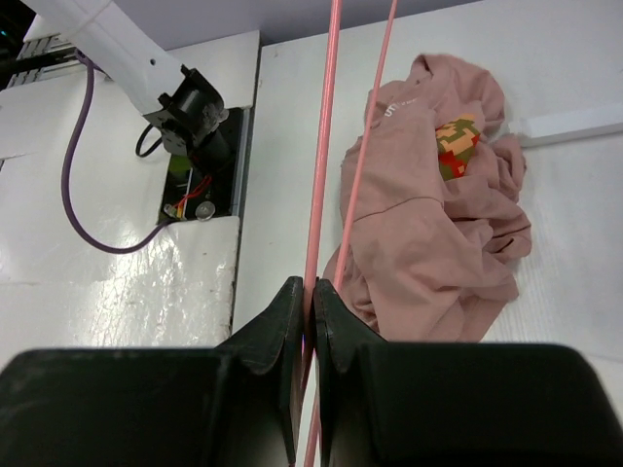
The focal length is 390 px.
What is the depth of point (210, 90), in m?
0.461
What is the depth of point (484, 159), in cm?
40.9
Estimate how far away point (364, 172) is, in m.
0.429
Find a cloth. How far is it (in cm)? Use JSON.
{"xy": [435, 242], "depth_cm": 34.9}
